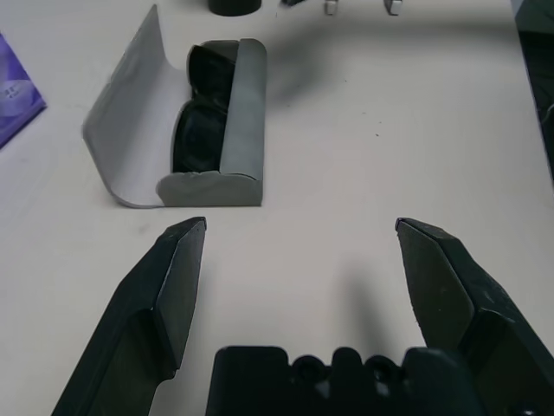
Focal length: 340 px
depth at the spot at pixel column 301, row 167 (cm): 21
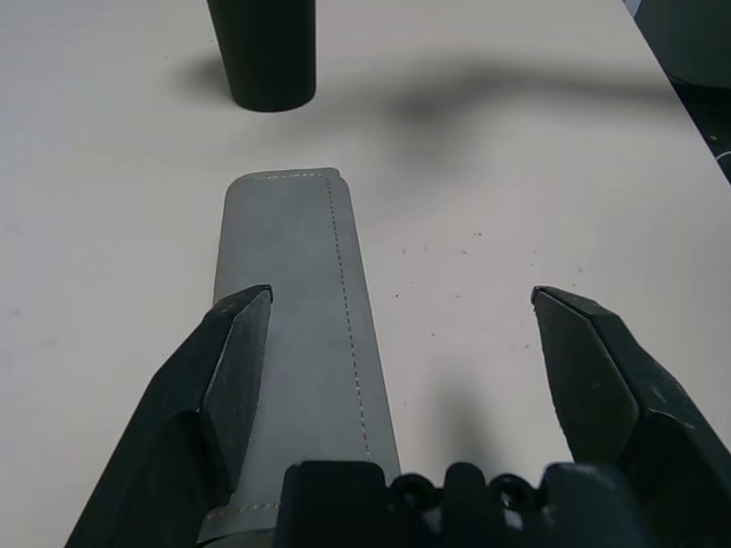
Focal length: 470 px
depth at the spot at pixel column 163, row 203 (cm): 24
